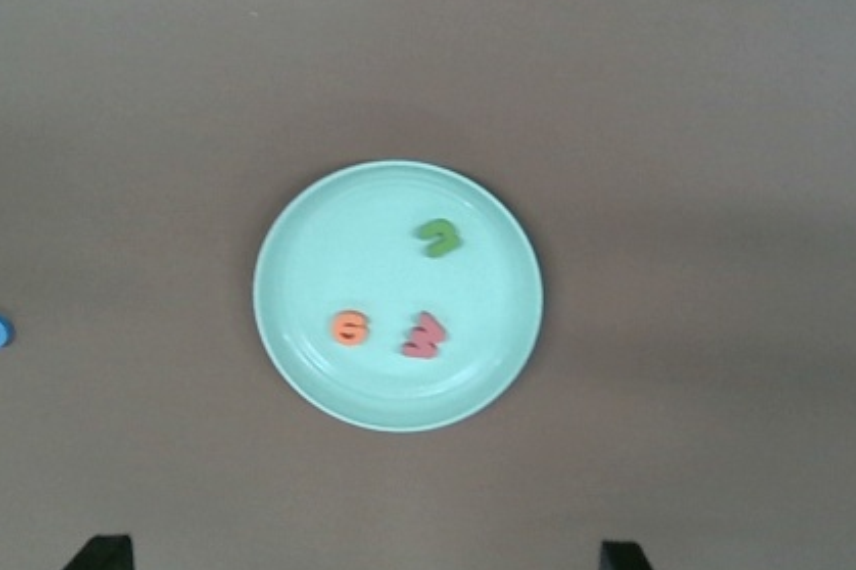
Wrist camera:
Depth of the green plate from the viewer?
about 586 mm
For my lab report, what is the width of the green plate?
about 200 mm
